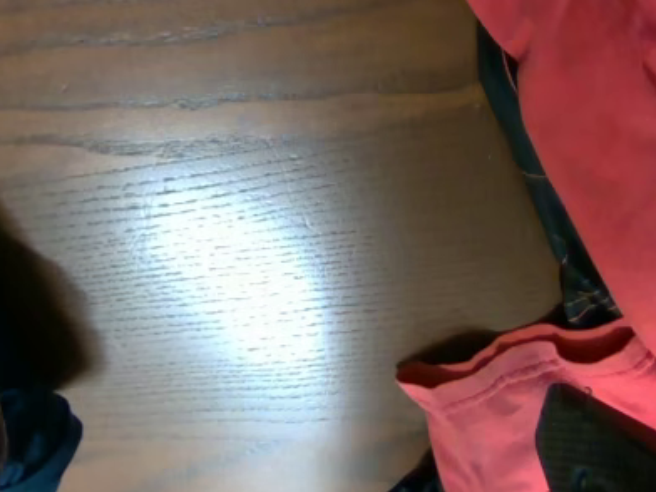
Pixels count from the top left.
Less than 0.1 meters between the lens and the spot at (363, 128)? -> no
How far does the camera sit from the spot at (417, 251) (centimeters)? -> Roughly 25.7 centimeters from the viewpoint.
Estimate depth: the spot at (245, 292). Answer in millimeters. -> Depth: 262 millimeters.
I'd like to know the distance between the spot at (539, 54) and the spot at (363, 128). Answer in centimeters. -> That's roughly 6.8 centimeters.
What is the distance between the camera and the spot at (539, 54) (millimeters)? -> Roughly 197 millimeters from the viewpoint.
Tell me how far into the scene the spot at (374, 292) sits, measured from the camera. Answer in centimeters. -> Looks like 26.7 centimeters.
